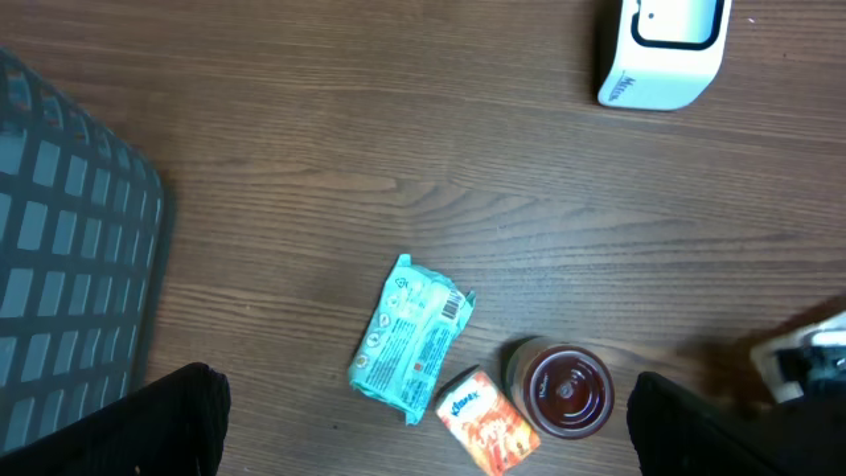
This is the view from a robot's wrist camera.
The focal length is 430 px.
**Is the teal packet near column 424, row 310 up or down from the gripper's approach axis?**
Move down.

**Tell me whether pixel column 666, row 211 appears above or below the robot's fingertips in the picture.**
In the picture, pixel column 666, row 211 is above the robot's fingertips.

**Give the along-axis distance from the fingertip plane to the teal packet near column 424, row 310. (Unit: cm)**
Roughly 23.1 cm ahead of the tips.

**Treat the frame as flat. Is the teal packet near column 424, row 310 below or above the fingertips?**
The teal packet near column 424, row 310 appears above the fingertips in the frame.

